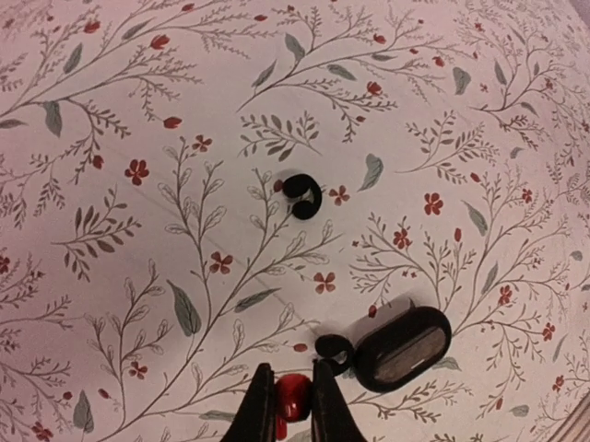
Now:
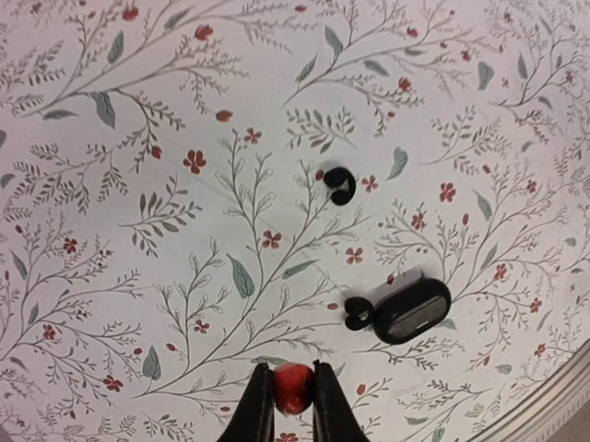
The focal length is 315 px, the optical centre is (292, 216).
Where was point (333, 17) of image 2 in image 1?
[294, 25]
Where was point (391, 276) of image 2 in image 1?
[373, 307]
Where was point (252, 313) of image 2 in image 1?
[198, 355]
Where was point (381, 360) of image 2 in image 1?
[368, 414]
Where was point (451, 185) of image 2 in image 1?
[436, 196]
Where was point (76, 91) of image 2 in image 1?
[29, 101]
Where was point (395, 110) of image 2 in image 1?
[364, 115]
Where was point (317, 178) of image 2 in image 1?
[276, 189]
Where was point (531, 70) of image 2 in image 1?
[509, 76]
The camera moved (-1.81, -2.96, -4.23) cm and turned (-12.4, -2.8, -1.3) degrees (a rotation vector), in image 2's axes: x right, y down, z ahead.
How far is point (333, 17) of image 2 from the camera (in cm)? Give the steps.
Match in image 1: (294, 25)
Lens distortion: too large to triangulate
Depth by eye ≈ 22.0 cm
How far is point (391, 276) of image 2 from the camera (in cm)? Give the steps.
Match in image 1: (373, 307)
Lens distortion: small
Without the rotation = (373, 307) rotated by (12.4, 2.8, 1.3) degrees = (385, 239)
Shift in y = 239 − 276 = -37 px
Pixels from centre = 239 − 216 = 23 px
Depth = (focal length × move down − pixels from centre × move ahead) ÷ shift = (315 × (-2.96) − 23 × (-4.23)) ÷ (-37) = (-932.4 − (-97.29)) ÷ (-37) = -835.11 ÷ (-37) = 22.6 cm
